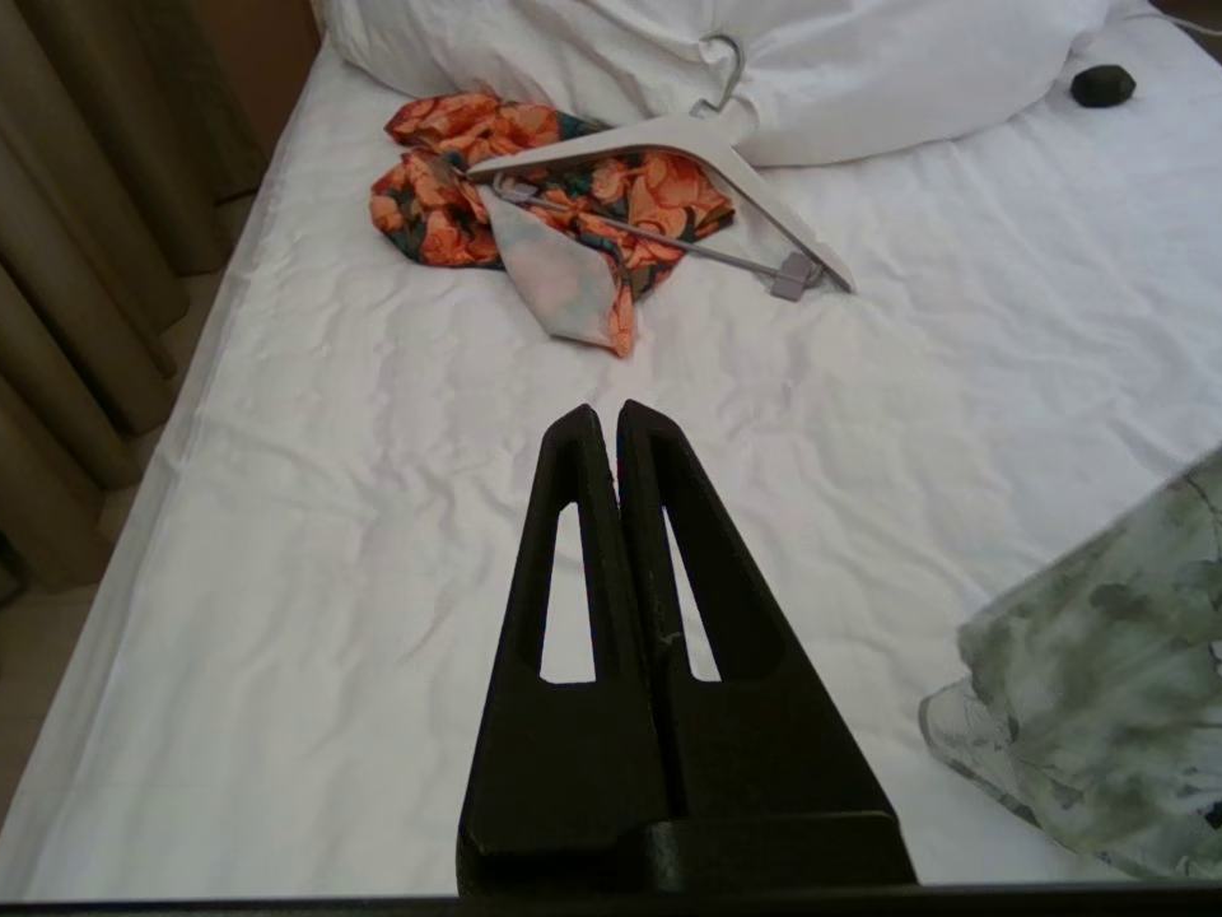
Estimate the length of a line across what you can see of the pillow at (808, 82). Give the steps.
True span ≈ 81.9 cm
Endpoints: (382, 82), (1052, 82)
Span in the image = 1052 − 382 = 670 px
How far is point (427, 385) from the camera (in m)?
0.782
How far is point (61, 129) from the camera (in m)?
1.445
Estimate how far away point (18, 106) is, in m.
1.368
